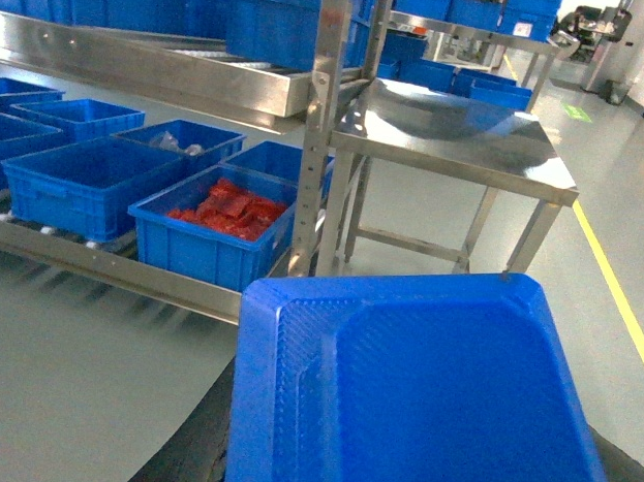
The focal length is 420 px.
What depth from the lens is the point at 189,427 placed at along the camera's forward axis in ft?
0.245

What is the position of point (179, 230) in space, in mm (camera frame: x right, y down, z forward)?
(-350, -25, 1034)

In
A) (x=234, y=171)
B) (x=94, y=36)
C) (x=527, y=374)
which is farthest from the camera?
(x=234, y=171)

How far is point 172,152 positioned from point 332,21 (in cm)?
87.2

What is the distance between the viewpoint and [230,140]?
1.759m

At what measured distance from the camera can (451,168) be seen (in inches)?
35.62

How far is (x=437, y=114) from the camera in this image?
3.929ft

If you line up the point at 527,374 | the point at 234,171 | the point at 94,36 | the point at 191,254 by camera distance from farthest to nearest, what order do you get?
1. the point at 234,171
2. the point at 191,254
3. the point at 94,36
4. the point at 527,374

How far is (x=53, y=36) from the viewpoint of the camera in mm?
812

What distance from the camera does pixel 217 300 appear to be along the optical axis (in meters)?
1.087

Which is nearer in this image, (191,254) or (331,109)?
(331,109)

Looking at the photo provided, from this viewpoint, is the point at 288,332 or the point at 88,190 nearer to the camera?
the point at 288,332

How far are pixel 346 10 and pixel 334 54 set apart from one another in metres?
0.077

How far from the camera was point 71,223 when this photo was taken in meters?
1.185

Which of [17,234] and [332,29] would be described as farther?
[17,234]

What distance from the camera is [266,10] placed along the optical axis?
116.3cm

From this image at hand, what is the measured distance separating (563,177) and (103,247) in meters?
1.186

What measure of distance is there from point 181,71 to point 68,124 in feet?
3.566

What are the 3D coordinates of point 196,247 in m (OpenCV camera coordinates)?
(-0.310, 0.016, 1.043)

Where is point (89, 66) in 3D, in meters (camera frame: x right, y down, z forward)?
(-0.446, -0.336, 0.820)

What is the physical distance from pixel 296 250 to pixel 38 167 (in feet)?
2.711

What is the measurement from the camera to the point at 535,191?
881mm

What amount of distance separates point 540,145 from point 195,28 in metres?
1.064
